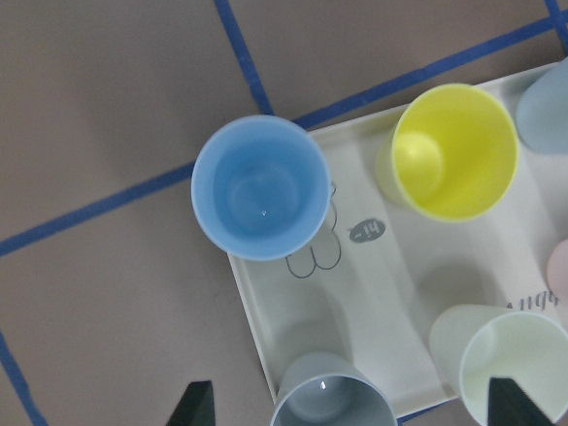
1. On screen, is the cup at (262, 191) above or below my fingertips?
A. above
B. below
A
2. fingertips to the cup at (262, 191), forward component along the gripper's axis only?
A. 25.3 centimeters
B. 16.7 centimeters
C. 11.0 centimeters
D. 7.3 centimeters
B
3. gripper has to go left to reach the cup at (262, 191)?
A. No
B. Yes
B
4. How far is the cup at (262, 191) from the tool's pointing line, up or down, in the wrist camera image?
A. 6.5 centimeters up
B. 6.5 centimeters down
A
